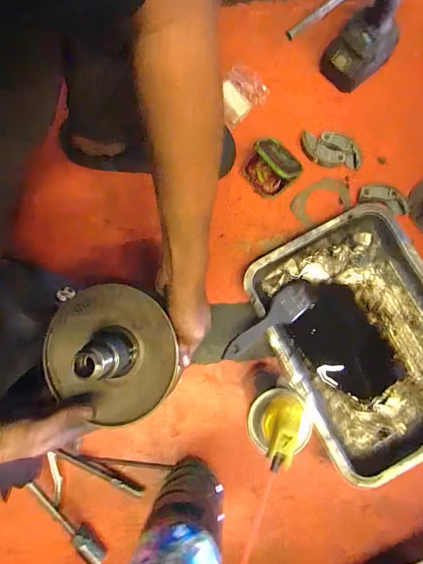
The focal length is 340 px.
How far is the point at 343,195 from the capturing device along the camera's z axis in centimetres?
55.9

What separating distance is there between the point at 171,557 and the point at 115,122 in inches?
19.36

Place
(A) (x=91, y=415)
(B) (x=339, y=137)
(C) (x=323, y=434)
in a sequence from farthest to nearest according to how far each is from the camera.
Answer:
(B) (x=339, y=137), (C) (x=323, y=434), (A) (x=91, y=415)

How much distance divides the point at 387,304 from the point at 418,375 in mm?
112

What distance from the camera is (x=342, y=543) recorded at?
0.479 metres

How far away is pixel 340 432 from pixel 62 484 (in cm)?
40.1

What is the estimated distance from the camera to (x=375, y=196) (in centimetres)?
54.2

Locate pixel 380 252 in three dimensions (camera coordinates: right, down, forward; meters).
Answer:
(0.273, -0.050, 0.533)

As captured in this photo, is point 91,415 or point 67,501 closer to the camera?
point 91,415

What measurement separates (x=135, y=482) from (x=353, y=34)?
0.769 meters

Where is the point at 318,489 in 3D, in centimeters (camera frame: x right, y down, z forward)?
(15.4, 28.9, 50.7)

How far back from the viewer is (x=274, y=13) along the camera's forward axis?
604 mm

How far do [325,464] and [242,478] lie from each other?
0.122 meters

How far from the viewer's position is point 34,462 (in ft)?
1.691

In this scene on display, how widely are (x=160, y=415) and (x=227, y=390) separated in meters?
0.107

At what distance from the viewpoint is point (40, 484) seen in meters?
0.516

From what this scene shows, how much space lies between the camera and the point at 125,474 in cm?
53.5

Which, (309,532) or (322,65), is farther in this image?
(322,65)

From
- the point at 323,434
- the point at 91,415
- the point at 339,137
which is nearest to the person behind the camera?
the point at 91,415

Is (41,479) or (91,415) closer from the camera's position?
(91,415)

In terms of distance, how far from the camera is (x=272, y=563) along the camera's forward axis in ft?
1.657

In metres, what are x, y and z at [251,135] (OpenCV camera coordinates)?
(0.077, -0.282, 0.627)

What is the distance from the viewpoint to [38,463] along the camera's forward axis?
1.700ft
